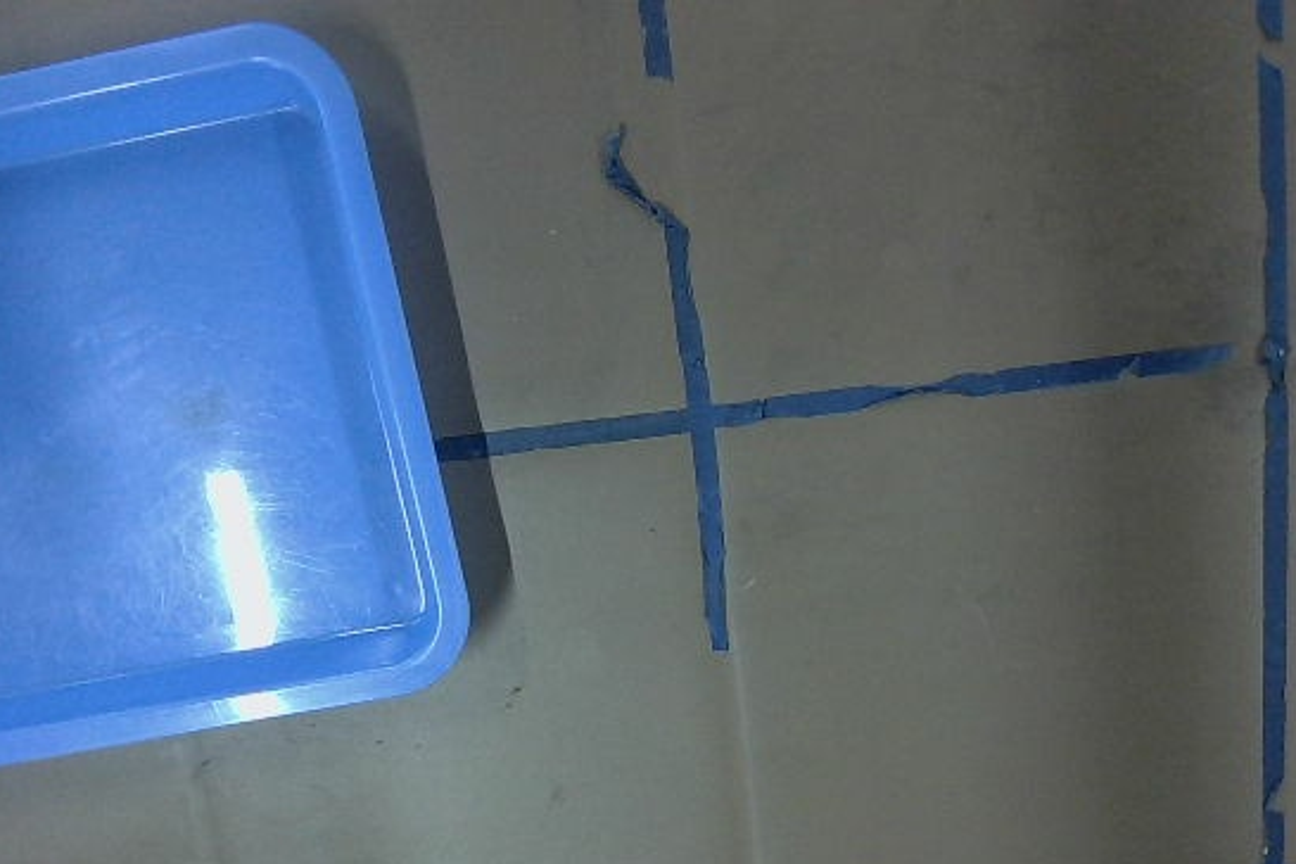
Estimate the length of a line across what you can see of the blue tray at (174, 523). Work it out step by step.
True span ≈ 26.2 cm
Opposite edges: (72, 63), (189, 729)
Span in pixels = √((189 − 72)² + (729 − 63)²) = 676 px
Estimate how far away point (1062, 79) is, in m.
0.432
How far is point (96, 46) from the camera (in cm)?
43.7
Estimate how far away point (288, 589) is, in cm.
48.0
